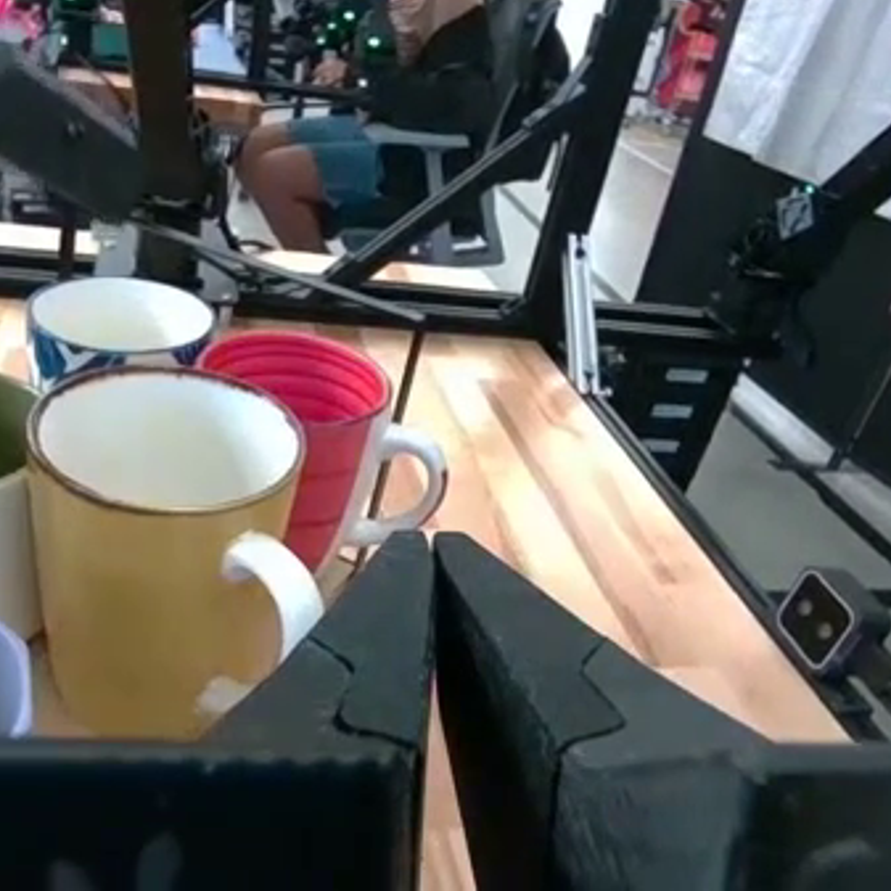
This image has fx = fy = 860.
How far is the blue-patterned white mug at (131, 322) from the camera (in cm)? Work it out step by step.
Actual span ~ 8.4 cm
Endpoints: (30, 339), (210, 309)
Span in the image = sqrt((210 - 30)**2 + (339 - 309)**2) = 182 px
Depth = focal length * actual span / span in the image = 860 * 8.4 / 182 = 39.7 cm
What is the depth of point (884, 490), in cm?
235.0
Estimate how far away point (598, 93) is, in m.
0.725
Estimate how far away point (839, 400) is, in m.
2.474
